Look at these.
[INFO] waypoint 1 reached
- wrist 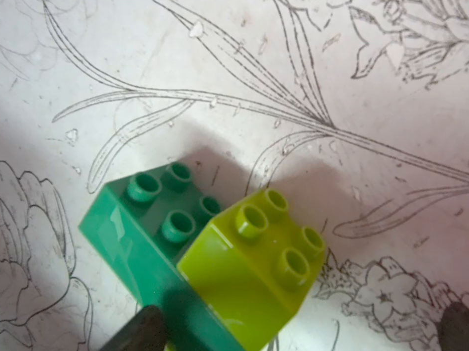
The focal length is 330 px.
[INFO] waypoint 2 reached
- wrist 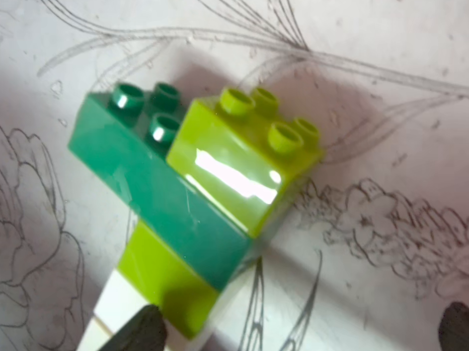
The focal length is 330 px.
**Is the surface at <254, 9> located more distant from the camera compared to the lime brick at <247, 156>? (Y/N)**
Y

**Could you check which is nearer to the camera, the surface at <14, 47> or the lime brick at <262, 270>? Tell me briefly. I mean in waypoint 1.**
The lime brick at <262, 270> is nearer.

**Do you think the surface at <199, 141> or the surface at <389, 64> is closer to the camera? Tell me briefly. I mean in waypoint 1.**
Closer: the surface at <389, 64>

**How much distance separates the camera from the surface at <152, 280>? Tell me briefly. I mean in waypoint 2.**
The camera is 108 mm from the surface at <152, 280>.

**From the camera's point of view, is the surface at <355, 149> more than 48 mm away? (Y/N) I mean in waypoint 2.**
Y

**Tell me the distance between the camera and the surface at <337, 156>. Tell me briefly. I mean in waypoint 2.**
103 mm.

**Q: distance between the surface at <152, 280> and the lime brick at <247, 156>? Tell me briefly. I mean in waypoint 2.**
Approximately 47 mm.

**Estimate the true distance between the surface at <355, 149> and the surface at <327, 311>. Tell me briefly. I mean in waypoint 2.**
My estimate is 54 mm.

